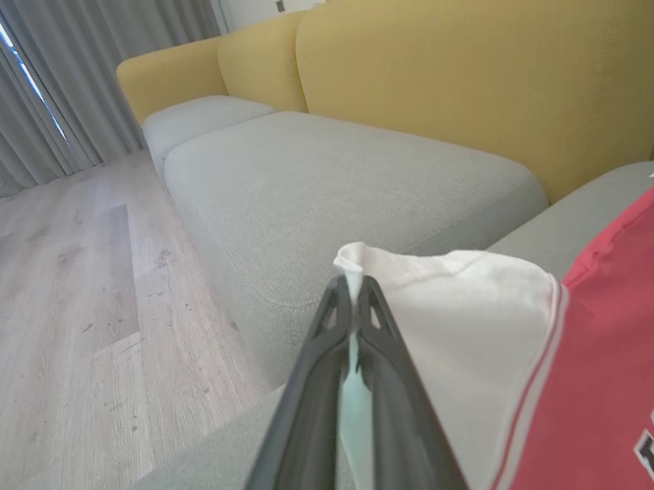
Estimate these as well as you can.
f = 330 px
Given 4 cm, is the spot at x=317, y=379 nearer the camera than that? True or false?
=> False.
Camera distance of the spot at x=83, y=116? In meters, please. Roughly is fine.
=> 2.73 m.
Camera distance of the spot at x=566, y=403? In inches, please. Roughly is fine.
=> 6 in.
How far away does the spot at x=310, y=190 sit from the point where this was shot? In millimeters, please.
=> 603 mm.
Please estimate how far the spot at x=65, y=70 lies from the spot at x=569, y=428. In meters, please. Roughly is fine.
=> 3.47 m.
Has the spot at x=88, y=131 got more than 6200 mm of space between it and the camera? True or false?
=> False.
